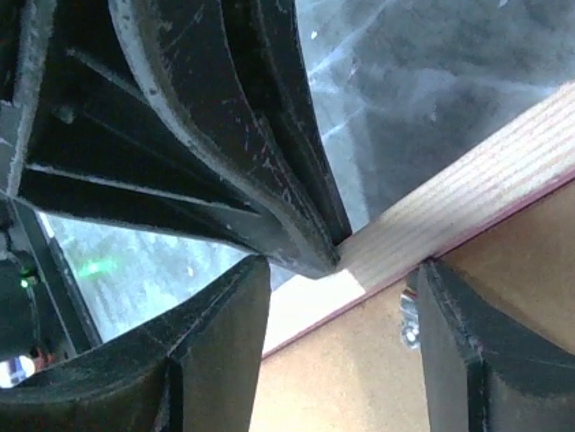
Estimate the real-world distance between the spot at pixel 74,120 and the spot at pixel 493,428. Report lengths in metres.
About 0.10m apart.
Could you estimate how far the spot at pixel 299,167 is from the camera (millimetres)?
Around 136mm.
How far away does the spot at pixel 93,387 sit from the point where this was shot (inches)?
Approximately 3in.
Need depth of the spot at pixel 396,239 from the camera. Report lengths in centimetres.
That's 15cm.
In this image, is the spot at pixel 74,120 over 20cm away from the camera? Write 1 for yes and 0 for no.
0
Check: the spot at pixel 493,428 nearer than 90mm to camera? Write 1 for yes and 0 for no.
1
